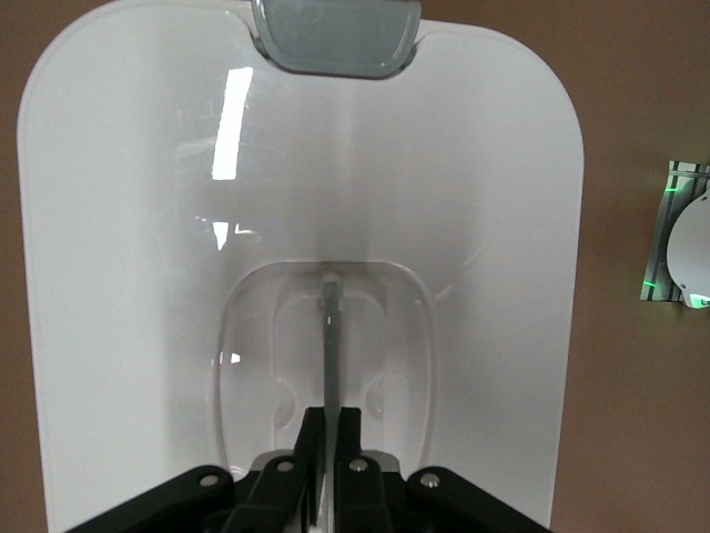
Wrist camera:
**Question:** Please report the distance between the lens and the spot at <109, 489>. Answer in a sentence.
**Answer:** The z-distance from the camera to the spot at <109, 489> is 6.9 inches.

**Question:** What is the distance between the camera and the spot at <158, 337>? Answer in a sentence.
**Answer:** The camera is separated from the spot at <158, 337> by 7.1 inches.

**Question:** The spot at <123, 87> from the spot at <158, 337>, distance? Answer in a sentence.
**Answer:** The Euclidean distance from the spot at <123, 87> to the spot at <158, 337> measures 4.0 inches.

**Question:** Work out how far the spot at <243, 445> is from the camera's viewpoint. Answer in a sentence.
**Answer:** The spot at <243, 445> lies at roughly 7.5 inches from the camera.

